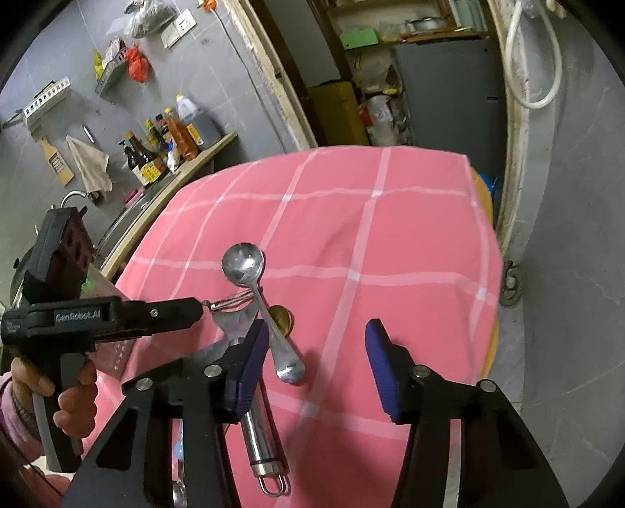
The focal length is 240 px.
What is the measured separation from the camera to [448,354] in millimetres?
108

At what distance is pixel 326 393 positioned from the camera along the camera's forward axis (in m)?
0.119

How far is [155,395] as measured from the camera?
0.197 feet

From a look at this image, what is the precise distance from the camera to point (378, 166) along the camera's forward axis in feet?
0.780

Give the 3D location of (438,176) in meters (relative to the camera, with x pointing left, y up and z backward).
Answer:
(-0.122, 0.086, -0.200)

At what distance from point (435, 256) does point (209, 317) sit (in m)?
0.187

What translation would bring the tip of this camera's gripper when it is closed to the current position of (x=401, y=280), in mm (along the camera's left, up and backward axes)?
(-56, 26, -18)

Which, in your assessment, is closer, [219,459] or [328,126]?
[219,459]

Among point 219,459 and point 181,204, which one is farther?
point 181,204

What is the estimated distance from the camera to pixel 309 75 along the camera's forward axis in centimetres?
145.0

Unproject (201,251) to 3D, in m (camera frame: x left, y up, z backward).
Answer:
(0.131, 0.015, -0.257)

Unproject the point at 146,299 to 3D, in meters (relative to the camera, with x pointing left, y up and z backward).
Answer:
(0.219, -0.047, -0.254)

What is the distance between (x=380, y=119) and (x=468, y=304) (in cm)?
157.5

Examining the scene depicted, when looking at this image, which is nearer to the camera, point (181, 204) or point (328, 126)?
point (181, 204)

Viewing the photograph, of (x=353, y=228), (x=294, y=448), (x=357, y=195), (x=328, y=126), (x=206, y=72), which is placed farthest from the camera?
(x=328, y=126)

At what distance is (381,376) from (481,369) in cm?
7.3

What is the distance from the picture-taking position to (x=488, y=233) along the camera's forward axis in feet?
0.473

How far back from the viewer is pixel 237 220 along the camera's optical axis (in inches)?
10.40

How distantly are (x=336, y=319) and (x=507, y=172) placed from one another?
0.824m

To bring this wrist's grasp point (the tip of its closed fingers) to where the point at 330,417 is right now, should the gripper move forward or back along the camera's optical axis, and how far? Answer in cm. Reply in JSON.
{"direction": "back", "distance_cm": 2.1}

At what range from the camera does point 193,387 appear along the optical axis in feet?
0.214

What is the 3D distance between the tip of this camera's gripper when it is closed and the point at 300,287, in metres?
0.052

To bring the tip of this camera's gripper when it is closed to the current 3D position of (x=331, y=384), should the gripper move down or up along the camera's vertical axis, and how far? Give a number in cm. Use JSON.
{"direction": "down", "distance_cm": 3.1}

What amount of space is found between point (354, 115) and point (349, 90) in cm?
18.1

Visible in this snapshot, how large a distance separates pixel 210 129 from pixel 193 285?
746 mm

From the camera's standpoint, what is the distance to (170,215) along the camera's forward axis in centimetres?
36.6

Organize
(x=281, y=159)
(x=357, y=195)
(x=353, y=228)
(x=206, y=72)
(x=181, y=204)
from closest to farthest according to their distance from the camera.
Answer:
(x=353, y=228) → (x=357, y=195) → (x=281, y=159) → (x=181, y=204) → (x=206, y=72)
